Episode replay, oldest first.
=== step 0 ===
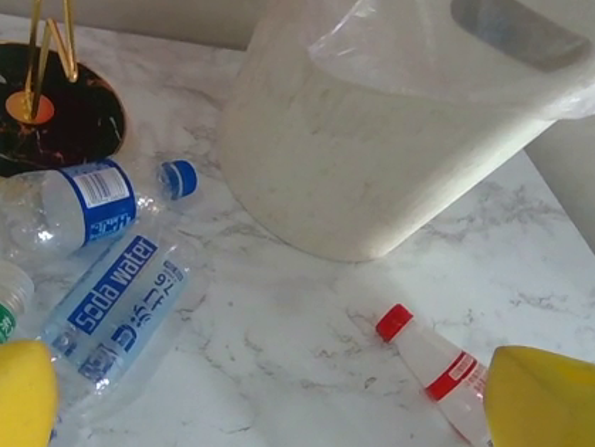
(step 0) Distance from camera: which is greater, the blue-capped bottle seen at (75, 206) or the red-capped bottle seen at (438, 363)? the red-capped bottle
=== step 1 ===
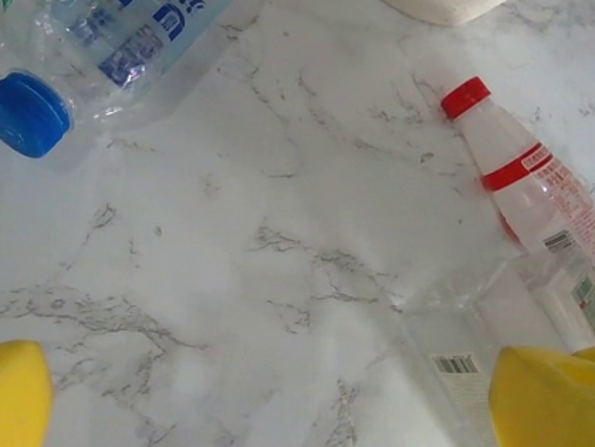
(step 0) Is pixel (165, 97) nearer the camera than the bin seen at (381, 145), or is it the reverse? the bin seen at (381, 145)
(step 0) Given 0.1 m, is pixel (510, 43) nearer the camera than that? no
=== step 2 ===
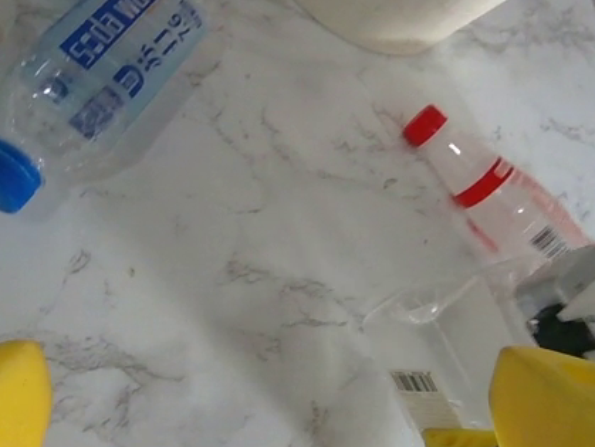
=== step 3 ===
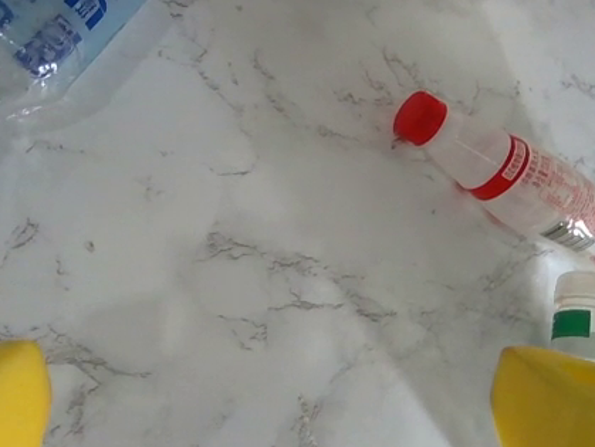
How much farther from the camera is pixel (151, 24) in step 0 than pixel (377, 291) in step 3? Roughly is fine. 0.26 m
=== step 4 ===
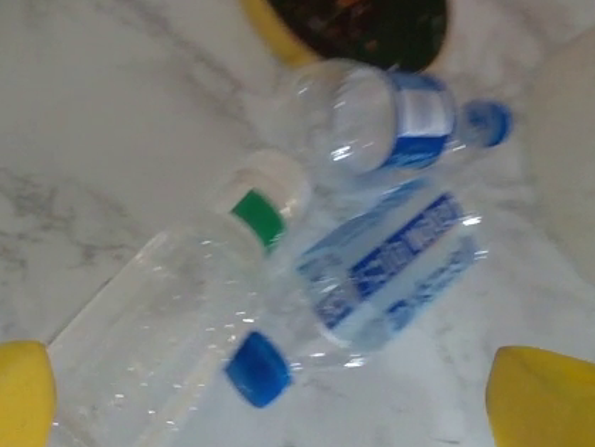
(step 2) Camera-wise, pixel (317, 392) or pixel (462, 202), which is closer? pixel (317, 392)
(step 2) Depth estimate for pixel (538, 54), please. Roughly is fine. approx. 0.58 m
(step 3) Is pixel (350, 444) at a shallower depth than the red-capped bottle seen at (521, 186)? yes
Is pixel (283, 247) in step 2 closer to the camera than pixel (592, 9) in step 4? yes
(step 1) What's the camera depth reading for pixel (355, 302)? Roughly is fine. approx. 0.32 m
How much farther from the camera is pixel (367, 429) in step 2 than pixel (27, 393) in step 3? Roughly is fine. 0.25 m
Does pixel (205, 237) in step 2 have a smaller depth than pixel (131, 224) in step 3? no
